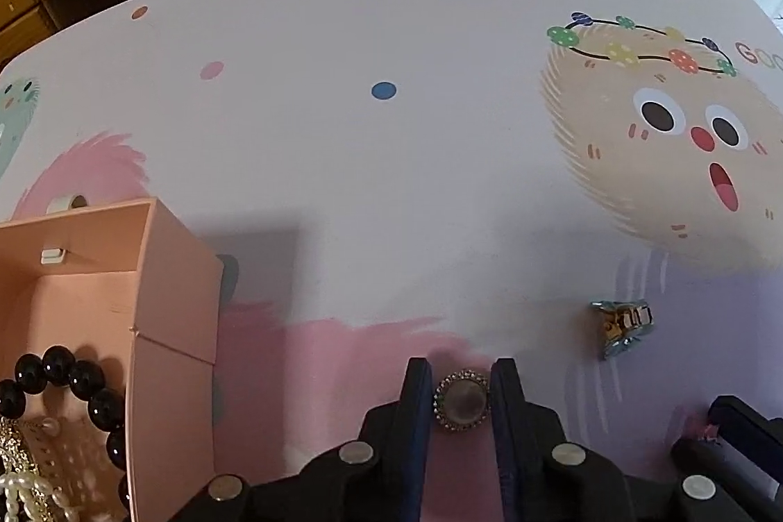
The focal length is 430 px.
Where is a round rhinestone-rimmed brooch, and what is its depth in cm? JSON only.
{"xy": [462, 403], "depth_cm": 12.6}
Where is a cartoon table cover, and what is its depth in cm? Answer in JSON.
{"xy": [387, 155], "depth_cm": 15.7}
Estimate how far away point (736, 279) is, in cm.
15.3
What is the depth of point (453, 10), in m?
0.193
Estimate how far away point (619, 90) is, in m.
0.183
